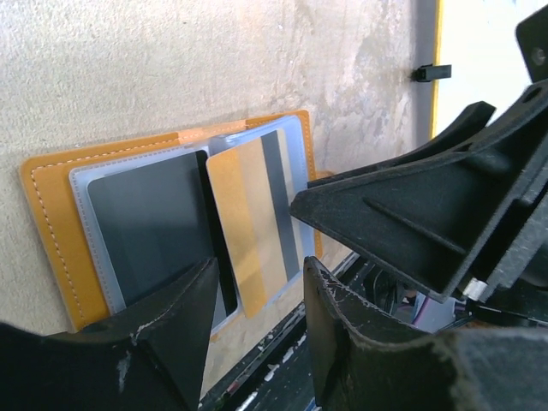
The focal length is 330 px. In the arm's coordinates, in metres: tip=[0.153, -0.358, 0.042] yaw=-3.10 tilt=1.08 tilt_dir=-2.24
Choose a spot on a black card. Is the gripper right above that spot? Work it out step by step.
Black card: at (154, 218)
Going straight down, the gripper lands at: (229, 257)
Gap right in the picture ≈ -0.036 m
Gap up in the picture ≈ 0.022 m
Picture right, in the arm's axes = (cos(yaw), sin(yaw)) = (cos(-3.10), sin(-3.10)) = (-0.999, -0.042)
Picture up, in the arm's axes = (-sin(yaw), cos(yaw)) = (0.042, -0.999)
Move = gap right × picture right + gap up × picture up = -0.036 × (-0.999, -0.042) + 0.022 × (0.042, -0.999) = (0.037, -0.020) m
Target = tip + move = (0.153, -0.358) + (0.037, -0.020) = (0.190, -0.378) m
Distance to move = √(0.037² + (-0.020)²) = 0.042 m
Lined up (within 0.02 m)? 0.042 ≥ 0.02, so no
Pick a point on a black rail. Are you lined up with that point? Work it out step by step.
Black rail: at (282, 360)
Going straight down, the gripper lands at: (229, 257)
Gap right in the picture ≈ 0.060 m
Gap up in the picture ≈ -0.085 m
Picture right, in the arm's axes = (cos(yaw), sin(yaw)) = (cos(-3.10), sin(-3.10)) = (-0.999, -0.042)
Picture up, in the arm's axes = (-sin(yaw), cos(yaw)) = (0.042, -0.999)
Move = gap right × picture right + gap up × picture up = 0.060 × (-0.999, -0.042) + (-0.085) × (0.042, -0.999) = (-0.064, 0.082) m
Target = tip + move = (0.153, -0.358) + (-0.064, 0.082) = (0.089, -0.276) m
Distance to move = √((-0.064)² + 0.082²) = 0.104 m
Lined up (within 0.02 m)? 0.104 ≥ 0.02, so no
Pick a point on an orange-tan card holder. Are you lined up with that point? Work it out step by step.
Orange-tan card holder: at (51, 223)
Going straight down, the gripper lands at: (229, 257)
Gap right in the picture ≈ -0.072 m
Gap up in the picture ≈ 0.024 m
Picture right, in the arm's axes = (cos(yaw), sin(yaw)) = (cos(-3.10), sin(-3.10)) = (-0.999, -0.042)
Picture up, in the arm's axes = (-sin(yaw), cos(yaw)) = (0.042, -0.999)
Move = gap right × picture right + gap up × picture up = -0.072 × (-0.999, -0.042) + 0.024 × (0.042, -0.999) = (0.073, -0.021) m
Target = tip + move = (0.153, -0.358) + (0.073, -0.021) = (0.226, -0.379) m
Distance to move = √(0.073² + (-0.021)²) = 0.076 m
Lined up (within 0.02 m)? 0.076 ≥ 0.02, so no
